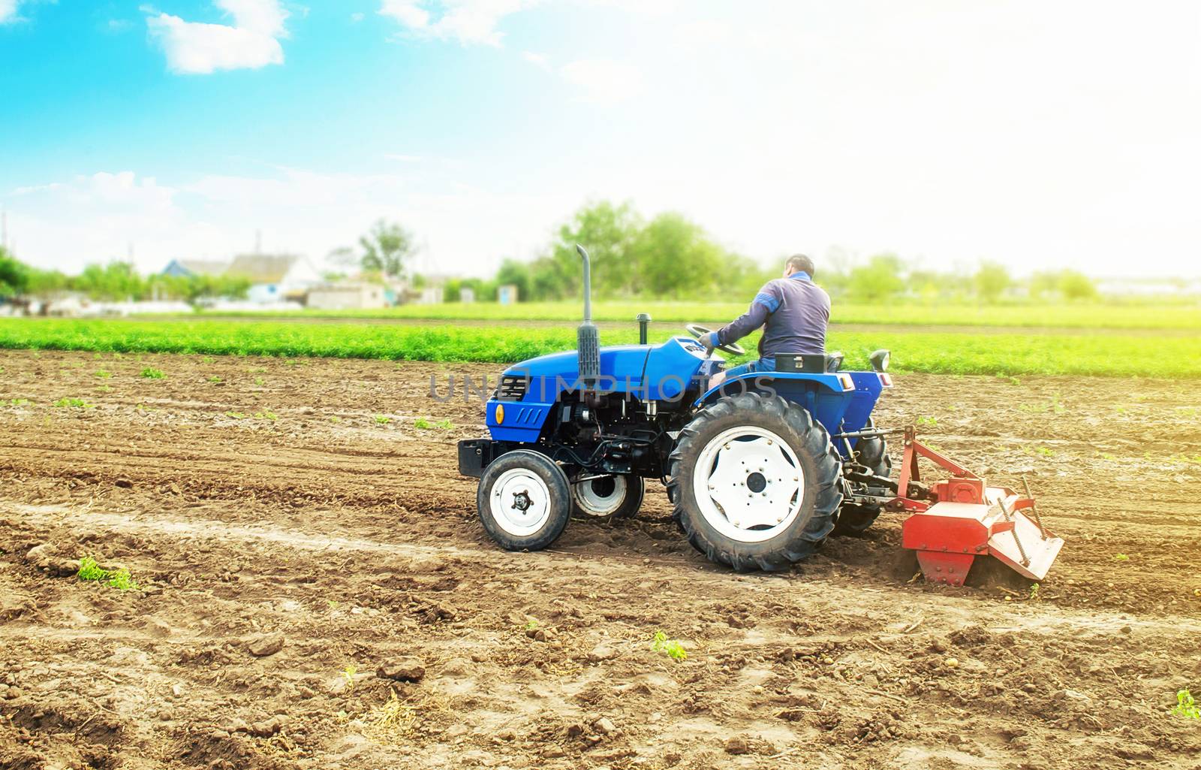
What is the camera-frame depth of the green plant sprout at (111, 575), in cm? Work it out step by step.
Edge pixels: (77, 571), (136, 585)
True size across the line of sight ≈ 34.6 cm
Apparent size = sqrt((136 - 77)^2 + (585 - 571)^2) = 61 px
Focal length ≈ 910 px
Distance = focal length * true size / apparent size = 910 * 34.6 / 61 = 516.2 cm
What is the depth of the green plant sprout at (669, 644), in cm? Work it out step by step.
Edge pixels: (653, 639), (687, 655)
True size across the line of sight ≈ 17.1 cm
Apparent size = sqrt((687 - 653)^2 + (655 - 639)^2) = 38 px
Distance = focal length * true size / apparent size = 910 * 17.1 / 38 = 409.5 cm
